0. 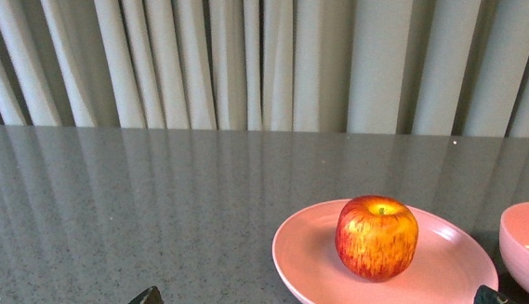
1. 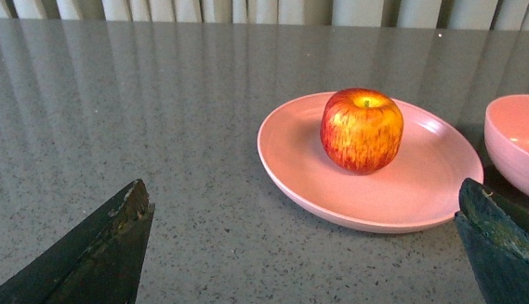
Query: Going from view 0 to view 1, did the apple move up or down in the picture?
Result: up
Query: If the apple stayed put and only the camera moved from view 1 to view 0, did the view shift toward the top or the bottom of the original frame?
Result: the top
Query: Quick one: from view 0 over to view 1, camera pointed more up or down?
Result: down
